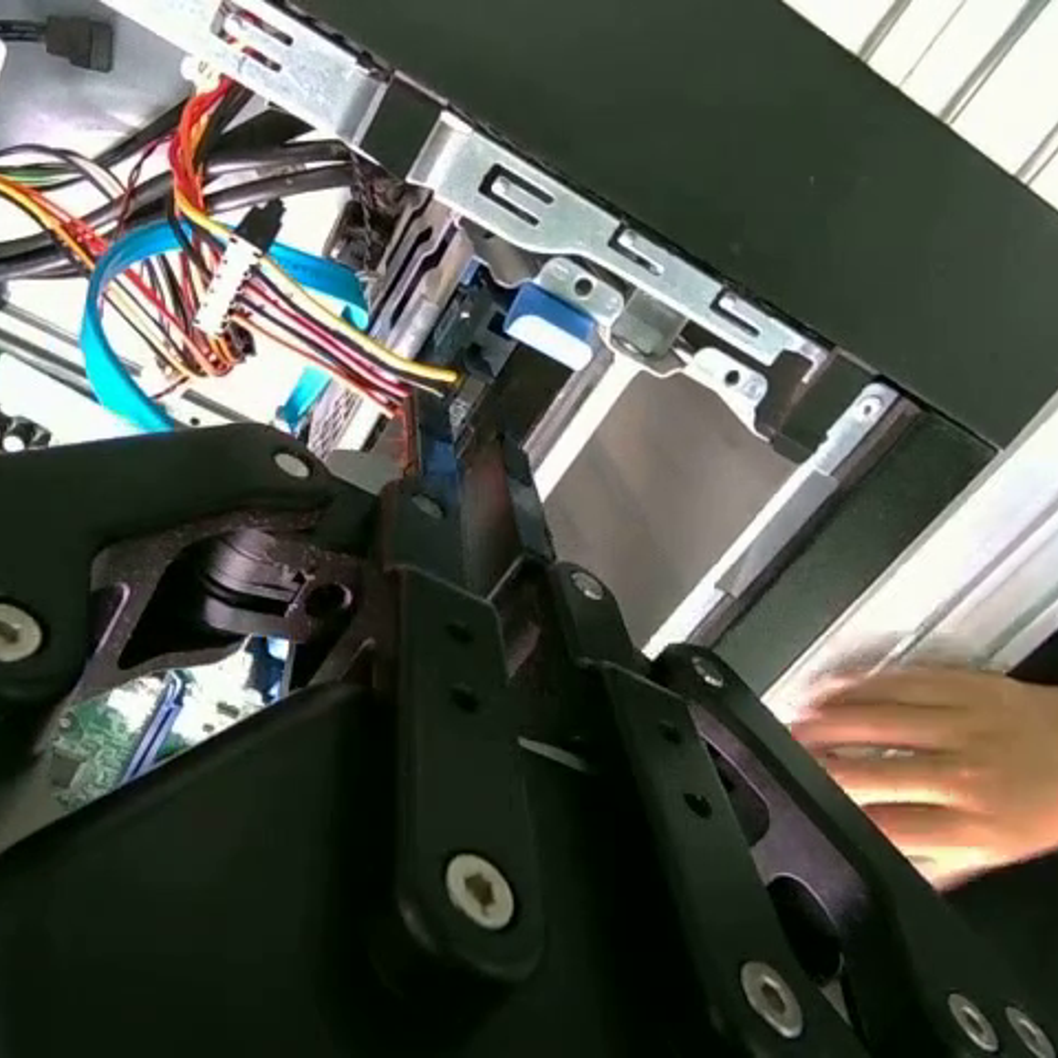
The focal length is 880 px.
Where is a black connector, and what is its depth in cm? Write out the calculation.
Position in the image: (82, 42)
Endpoints: (46, 38), (113, 48)
Size in pixels = √((113 − 46)² + (48 − 38)²) = 68 px
Physical size ≈ 2.0 cm
Distance from the camera = focal length × physical size ÷ size in pixels = 880 × 2.0 ÷ 68 = 25.9 cm
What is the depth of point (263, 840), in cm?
6.9
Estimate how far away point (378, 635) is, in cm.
9.6
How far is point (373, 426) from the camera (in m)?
0.185
